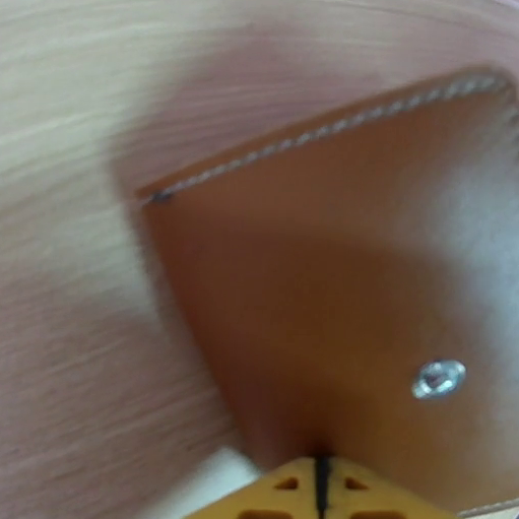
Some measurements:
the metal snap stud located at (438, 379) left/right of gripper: right
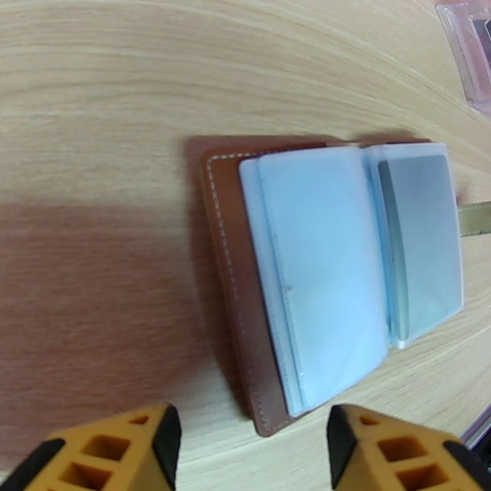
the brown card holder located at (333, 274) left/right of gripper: right
